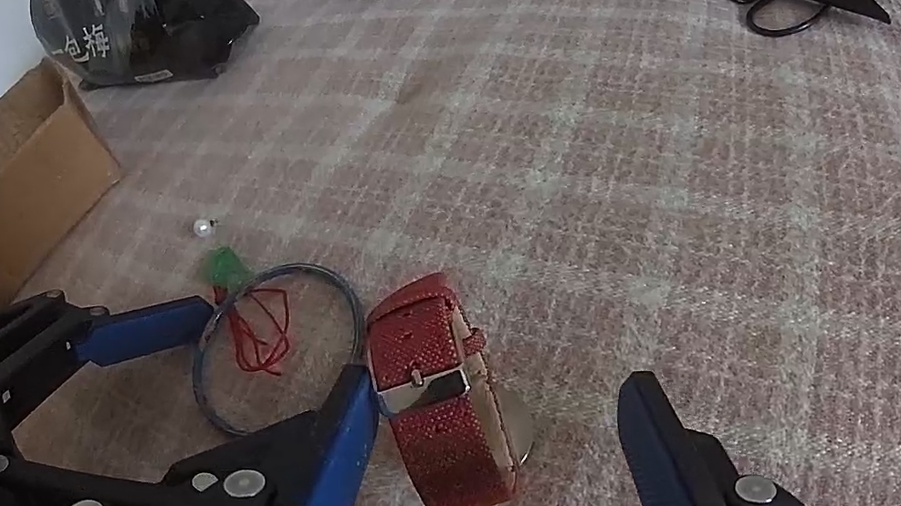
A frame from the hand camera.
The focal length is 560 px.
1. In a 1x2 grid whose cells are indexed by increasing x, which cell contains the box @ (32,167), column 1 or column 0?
Column 0.
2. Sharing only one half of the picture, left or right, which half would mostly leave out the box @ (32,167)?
Right.
